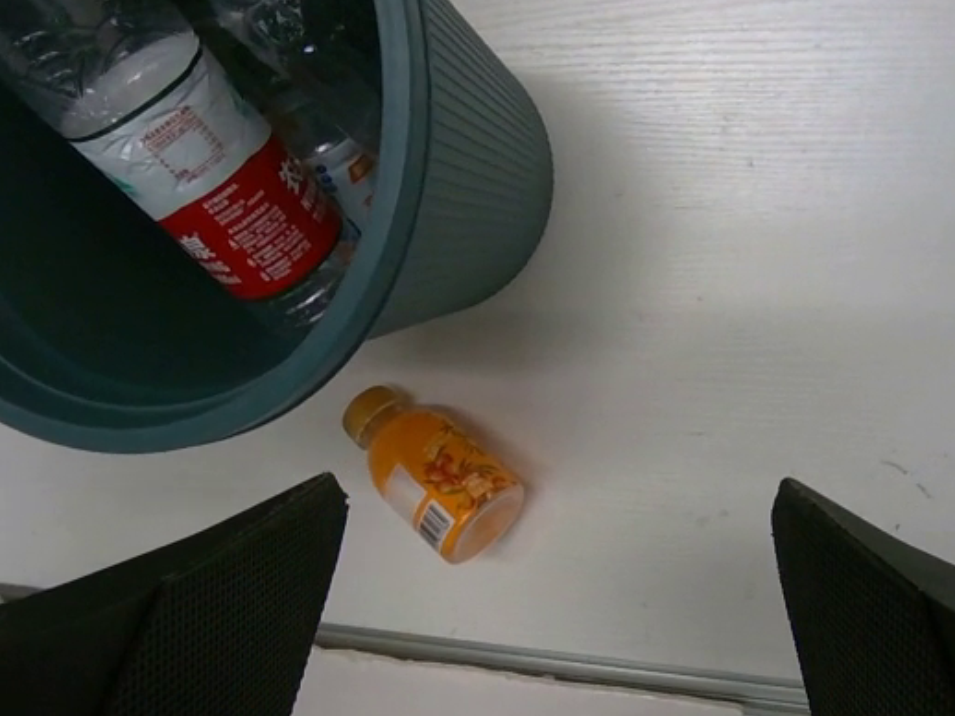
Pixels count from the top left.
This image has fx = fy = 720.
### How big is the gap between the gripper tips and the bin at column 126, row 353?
about 24 cm

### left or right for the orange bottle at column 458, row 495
left

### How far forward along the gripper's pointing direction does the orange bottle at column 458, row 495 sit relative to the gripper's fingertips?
about 14 cm

